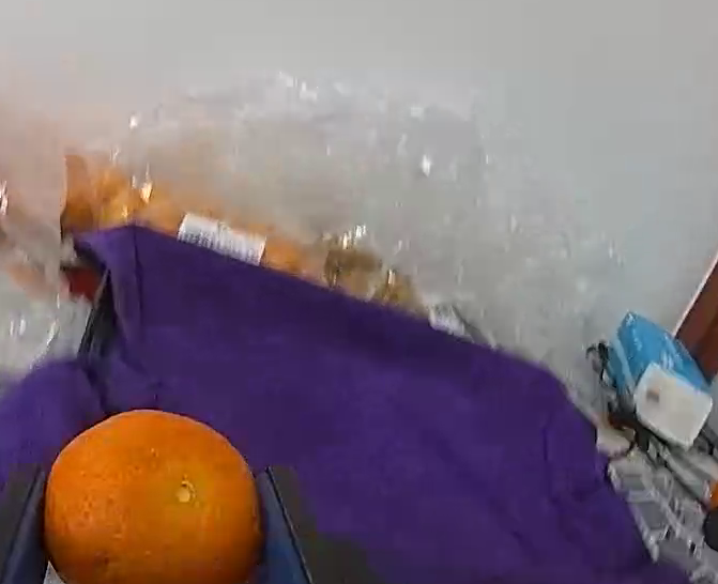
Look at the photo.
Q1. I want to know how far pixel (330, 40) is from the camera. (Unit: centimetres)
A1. 49.1 cm

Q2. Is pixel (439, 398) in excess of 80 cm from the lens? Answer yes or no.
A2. No

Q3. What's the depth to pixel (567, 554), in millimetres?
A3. 351 mm

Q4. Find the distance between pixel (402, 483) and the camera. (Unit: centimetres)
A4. 33.7 cm

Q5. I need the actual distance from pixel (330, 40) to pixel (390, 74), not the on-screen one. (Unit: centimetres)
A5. 5.8 cm

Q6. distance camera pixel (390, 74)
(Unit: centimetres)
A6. 51.9 cm

